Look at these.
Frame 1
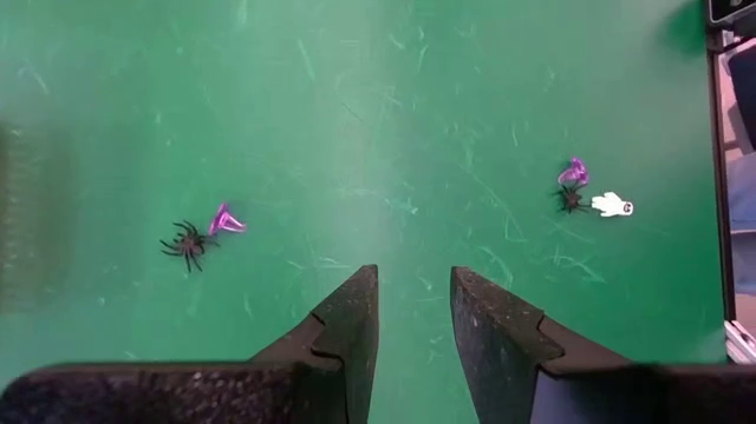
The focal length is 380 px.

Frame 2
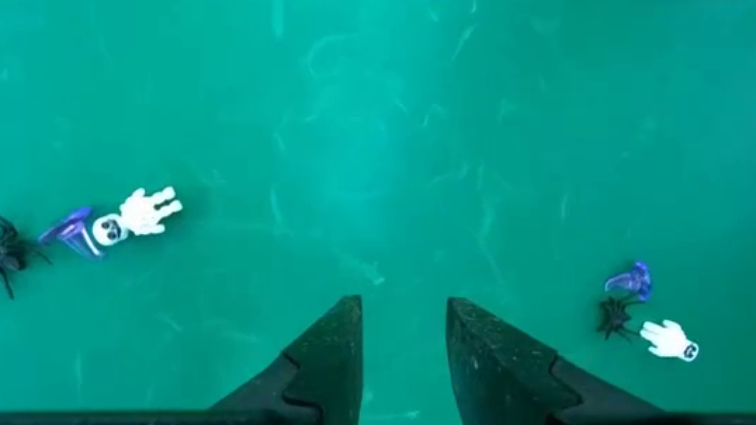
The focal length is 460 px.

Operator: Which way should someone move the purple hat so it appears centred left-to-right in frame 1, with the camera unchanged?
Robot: right
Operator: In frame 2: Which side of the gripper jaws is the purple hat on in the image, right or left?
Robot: right
